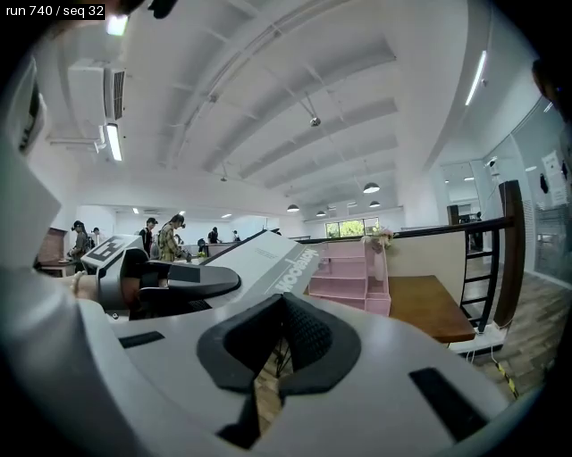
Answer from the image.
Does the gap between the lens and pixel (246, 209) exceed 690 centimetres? No.
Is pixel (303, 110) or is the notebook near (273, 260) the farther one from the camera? Pixel (303, 110).
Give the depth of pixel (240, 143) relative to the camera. Approx. 303 centimetres.
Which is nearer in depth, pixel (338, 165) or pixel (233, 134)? Pixel (233, 134).
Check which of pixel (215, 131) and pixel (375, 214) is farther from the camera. Pixel (375, 214).
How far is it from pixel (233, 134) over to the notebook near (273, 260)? Approx. 375 centimetres.
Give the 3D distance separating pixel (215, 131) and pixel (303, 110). Approx. 206 centimetres.
